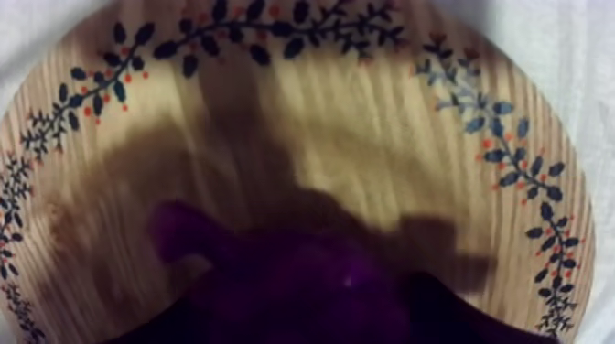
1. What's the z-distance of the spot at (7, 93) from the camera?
Somewhere near 13.0 centimeters.
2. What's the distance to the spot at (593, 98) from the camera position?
About 12.1 centimeters from the camera.
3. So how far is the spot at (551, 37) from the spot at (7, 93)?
Best guess: 25.8 centimeters.
